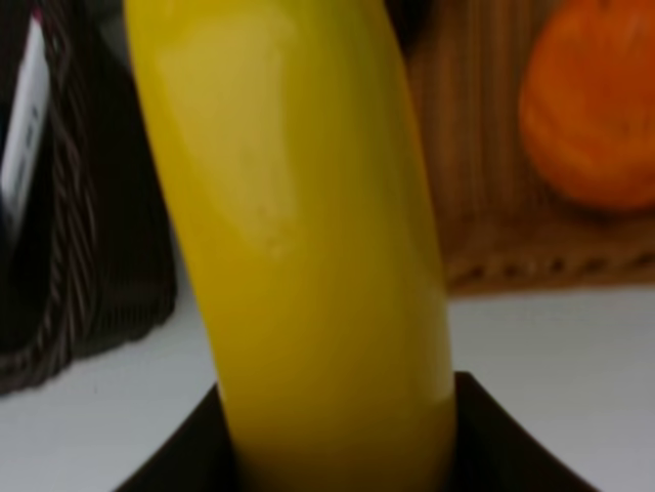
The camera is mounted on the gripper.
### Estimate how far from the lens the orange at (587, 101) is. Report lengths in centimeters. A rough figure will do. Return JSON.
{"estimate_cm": 22}

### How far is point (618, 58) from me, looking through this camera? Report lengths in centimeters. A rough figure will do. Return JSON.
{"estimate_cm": 22}

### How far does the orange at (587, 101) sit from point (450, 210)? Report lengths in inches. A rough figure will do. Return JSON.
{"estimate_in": 4}

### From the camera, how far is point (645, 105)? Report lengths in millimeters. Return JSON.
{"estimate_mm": 212}

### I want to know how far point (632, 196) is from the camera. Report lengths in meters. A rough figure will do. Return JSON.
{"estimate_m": 0.22}

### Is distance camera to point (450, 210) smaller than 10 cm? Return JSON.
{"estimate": false}

